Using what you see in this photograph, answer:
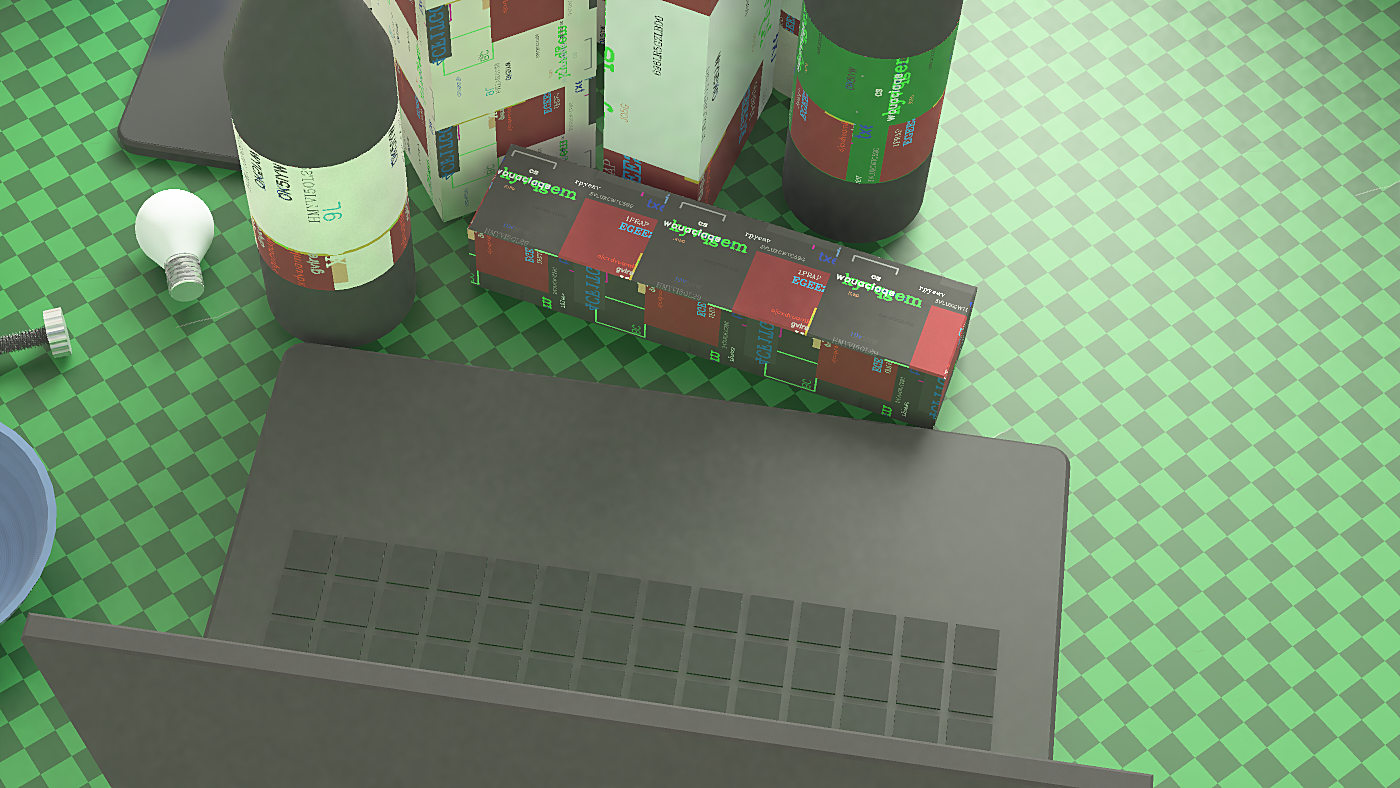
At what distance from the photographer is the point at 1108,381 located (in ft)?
3.063

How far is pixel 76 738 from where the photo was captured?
0.832 meters

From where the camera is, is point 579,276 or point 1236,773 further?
point 579,276

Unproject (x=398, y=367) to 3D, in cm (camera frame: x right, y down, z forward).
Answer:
(-11.7, -1.0, 90.8)

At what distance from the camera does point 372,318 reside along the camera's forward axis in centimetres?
91.6

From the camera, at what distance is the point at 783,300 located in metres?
0.901

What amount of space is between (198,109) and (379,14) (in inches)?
3.98

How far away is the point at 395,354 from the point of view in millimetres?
926

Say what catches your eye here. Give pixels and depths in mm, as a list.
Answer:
- box (720, 285): 903 mm

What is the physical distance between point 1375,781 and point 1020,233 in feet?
0.875

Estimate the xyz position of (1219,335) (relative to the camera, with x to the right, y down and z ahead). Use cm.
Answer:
(21.1, -2.4, 94.8)

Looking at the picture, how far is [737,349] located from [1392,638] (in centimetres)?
27.1

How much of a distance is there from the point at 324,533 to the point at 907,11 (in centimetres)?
28.8

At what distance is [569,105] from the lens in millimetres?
938

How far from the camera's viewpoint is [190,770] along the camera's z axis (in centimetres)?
72.0

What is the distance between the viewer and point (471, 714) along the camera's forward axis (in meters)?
0.638

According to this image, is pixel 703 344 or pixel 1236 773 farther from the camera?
pixel 703 344
